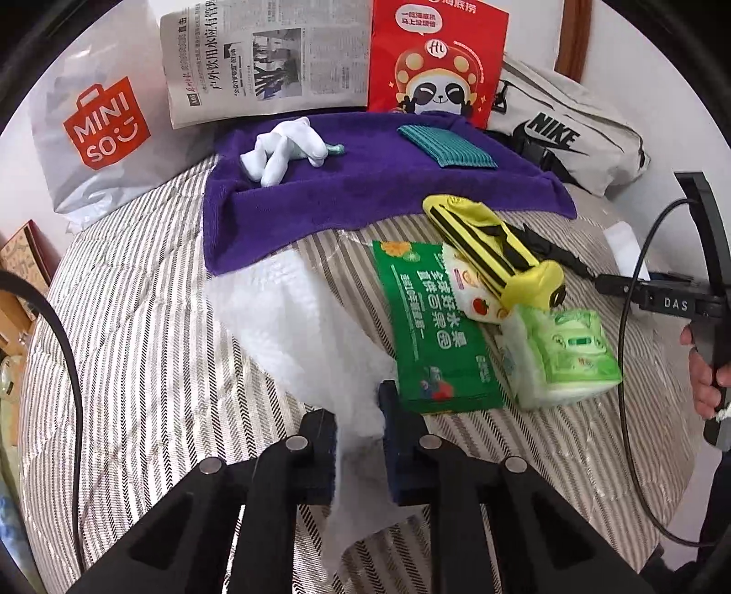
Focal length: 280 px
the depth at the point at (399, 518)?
Roughly 98 millimeters.

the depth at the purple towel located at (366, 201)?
Roughly 185 millimeters.

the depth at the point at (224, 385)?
Roughly 133 millimeters.

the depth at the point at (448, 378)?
Roughly 135 millimeters.

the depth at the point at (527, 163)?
Roughly 264 millimeters.

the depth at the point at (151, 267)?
Roughly 179 millimeters.

